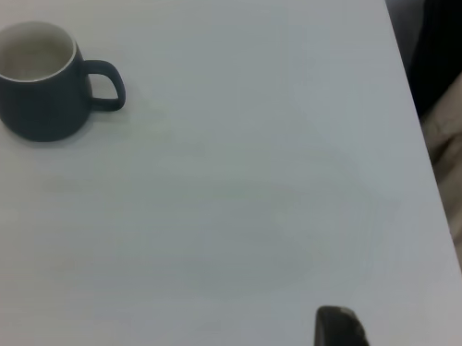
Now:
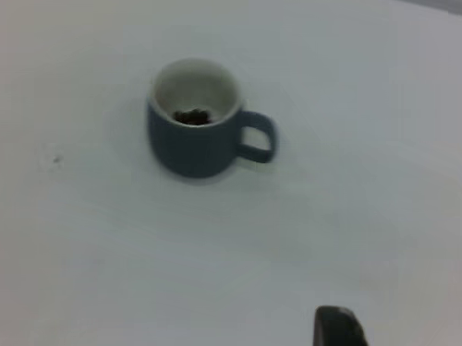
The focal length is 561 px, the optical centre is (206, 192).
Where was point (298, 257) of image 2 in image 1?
[170, 183]
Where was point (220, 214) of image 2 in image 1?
[89, 166]
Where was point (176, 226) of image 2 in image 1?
[49, 187]
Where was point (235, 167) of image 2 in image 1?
[91, 123]
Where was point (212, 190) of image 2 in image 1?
[76, 147]
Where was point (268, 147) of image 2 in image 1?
[116, 94]
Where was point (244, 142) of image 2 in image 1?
[94, 95]
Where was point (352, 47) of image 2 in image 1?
[171, 0]
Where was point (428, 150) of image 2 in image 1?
[257, 69]
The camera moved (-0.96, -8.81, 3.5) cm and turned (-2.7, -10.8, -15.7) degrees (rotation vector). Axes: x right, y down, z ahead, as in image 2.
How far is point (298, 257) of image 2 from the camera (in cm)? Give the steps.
Match in image 1: (170, 183)
Lens distortion: small
Without the rotation = (170, 183) rotated by (2.7, 10.8, 15.7) degrees = (282, 162)
Disparity in y = 162 - 257 = -95 px
Pixels from centre = 162 - 192 = -30 px
Depth = (focal length × move down - pixels from centre × move ahead) / disparity = (561 × (-8.81) - (-30) × 3.5) / (-95) = (-4942.41 - (-105)) / (-95) = -4837.41 / (-95) = 50.9 cm
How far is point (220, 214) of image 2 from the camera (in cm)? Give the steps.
Match in image 1: (89, 166)
Lens distortion: small
Without the rotation = (89, 166) rotated by (2.7, 10.8, 15.7) degrees = (210, 124)
Disparity in y = 124 - 214 = -90 px
Pixels from centre = 124 - 192 = -68 px
Depth = (focal length × move down - pixels from centre × move ahead) / disparity = (561 × (-8.81) - (-68) × 3.5) / (-90) = (-4942.41 - (-238)) / (-90) = -4704.41 / (-90) = 52.3 cm
